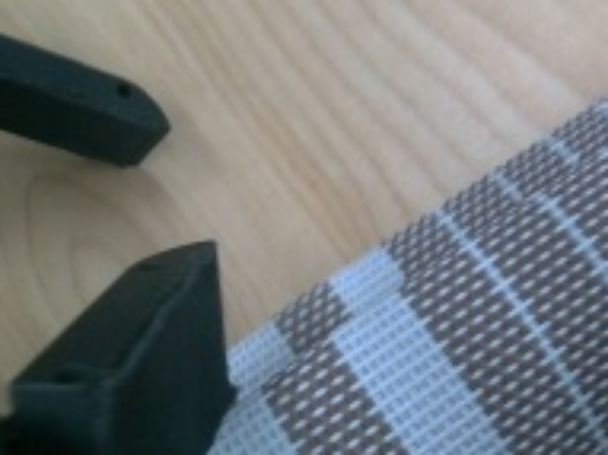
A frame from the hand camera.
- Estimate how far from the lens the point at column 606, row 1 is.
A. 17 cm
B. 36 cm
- A
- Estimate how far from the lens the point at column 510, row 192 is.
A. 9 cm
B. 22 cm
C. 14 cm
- C
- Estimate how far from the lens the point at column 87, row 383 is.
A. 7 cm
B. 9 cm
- A
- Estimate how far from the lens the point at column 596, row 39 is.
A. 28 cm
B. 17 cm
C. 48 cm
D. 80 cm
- B
